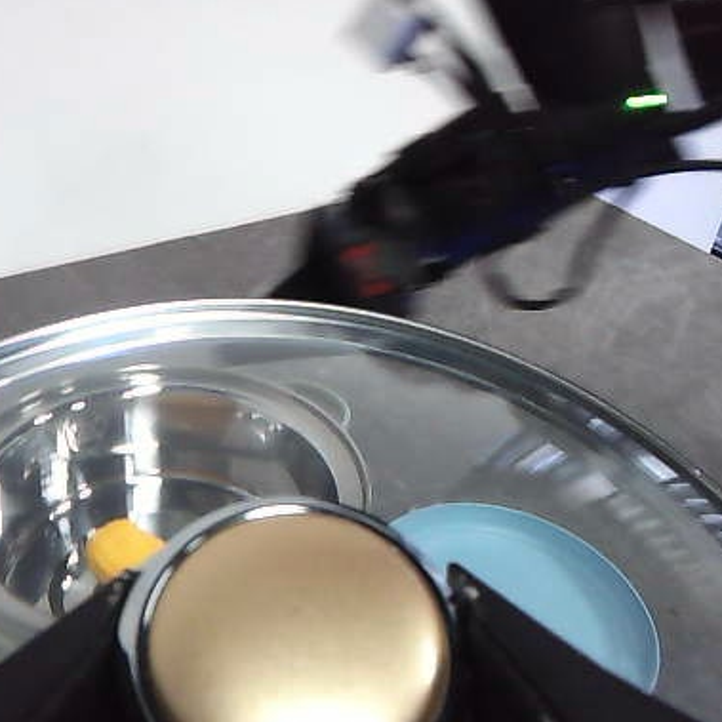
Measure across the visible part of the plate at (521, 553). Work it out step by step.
Physical span ≈ 18.5 cm
Edges: (415, 509), (657, 638)
Apparent span = √((657 - 415)² + (638 - 509)²) = 274 px
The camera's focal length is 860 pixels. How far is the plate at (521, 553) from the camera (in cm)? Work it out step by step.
Depth = focal length × physical span / apparent span = 860 × 18.5 / 274 = 58.1 cm
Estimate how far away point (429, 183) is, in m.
0.40
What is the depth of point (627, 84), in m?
0.34
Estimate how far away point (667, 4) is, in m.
0.33
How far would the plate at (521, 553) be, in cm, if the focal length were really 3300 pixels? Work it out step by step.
Depth = focal length × physical span / apparent span = 3300 × 18.5 / 274 = 222.8 cm
